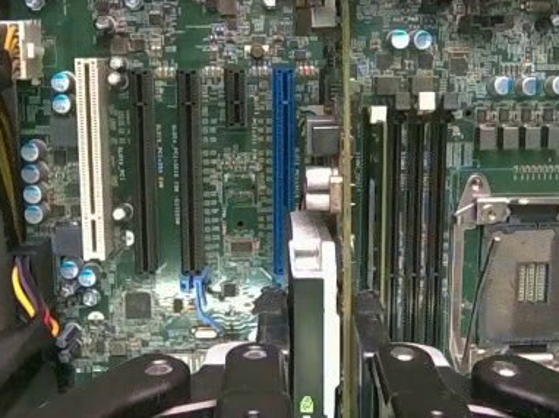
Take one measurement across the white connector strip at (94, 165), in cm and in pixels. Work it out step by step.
Real span ≈ 8.4 cm
Edge pixels: (90, 58), (98, 258)
Apparent span = sqrt((98 - 90)^2 + (258 - 58)^2) = 200 px
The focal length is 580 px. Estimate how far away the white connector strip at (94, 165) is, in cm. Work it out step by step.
Depth = focal length * real span / apparent span = 580 * 8.4 / 200 = 24.4 cm
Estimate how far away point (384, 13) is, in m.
0.253
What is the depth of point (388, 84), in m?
0.250
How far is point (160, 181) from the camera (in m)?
0.256
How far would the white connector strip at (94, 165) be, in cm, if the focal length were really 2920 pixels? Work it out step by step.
Depth = focal length * real span / apparent span = 2920 * 8.4 / 200 = 122.6 cm
